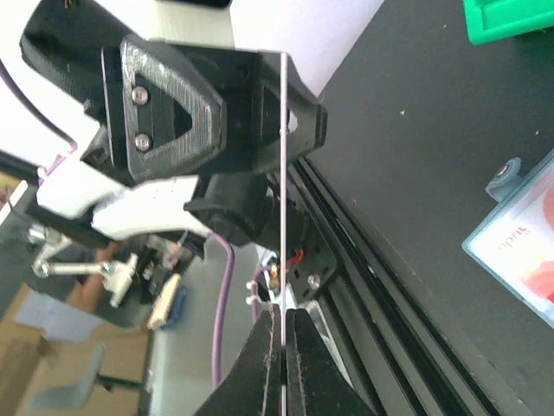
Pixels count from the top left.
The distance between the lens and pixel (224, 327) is fifty-two centimetres.
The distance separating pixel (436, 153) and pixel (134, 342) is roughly three hundred forty-four centimetres.
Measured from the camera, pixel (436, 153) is thirty-one centimetres away.
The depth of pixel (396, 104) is forty centimetres.
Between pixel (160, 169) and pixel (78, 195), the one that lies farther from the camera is pixel (78, 195).
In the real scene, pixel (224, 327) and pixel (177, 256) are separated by forty-one centimetres, point to point.
